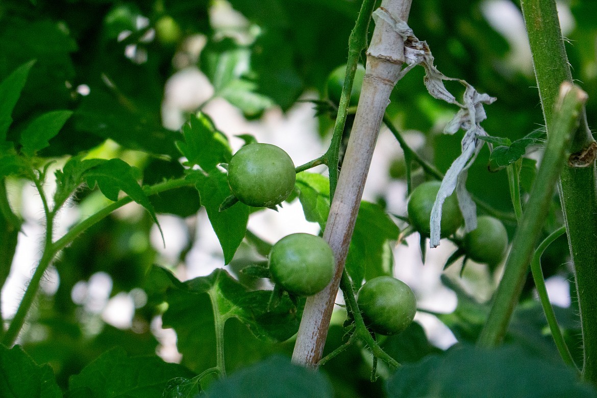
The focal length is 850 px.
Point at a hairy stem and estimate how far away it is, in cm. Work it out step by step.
Pixel: (532, 215)
Edge pixels: (489, 345), (577, 88)
Size in pixels = sqrt((577 - 489)**2 + (345 - 88)**2) = 272 px
Physical size ~ 8.5 cm
Distance = focal length * physical size / size in pixels = 850 * 8.5 / 272 = 26.6 cm
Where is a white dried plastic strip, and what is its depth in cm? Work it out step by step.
Pixel: (453, 126)
Edge pixels: (386, 9), (473, 228)
Size in pixels = sqrt((473 - 386)**2 + (228 - 9)**2) = 236 px
Physical size ~ 9.7 cm
Distance = focal length * physical size / size in pixels = 850 * 9.7 / 236 = 34.9 cm
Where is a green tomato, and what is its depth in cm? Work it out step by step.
Pixel: (260, 175)
Edge pixels: (228, 171), (295, 179)
Size in pixels = sqrt((295 - 228)**2 + (179 - 171)**2) = 67 px
Physical size ~ 2.6 cm
Distance = focal length * physical size / size in pixels = 850 * 2.6 / 67 = 33.0 cm
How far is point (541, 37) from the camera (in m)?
0.334
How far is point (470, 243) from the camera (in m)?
0.428
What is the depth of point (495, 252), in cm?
43.1
